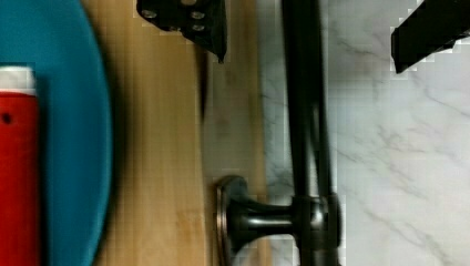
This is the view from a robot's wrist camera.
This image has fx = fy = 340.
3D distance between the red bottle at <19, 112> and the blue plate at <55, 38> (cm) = 4.3
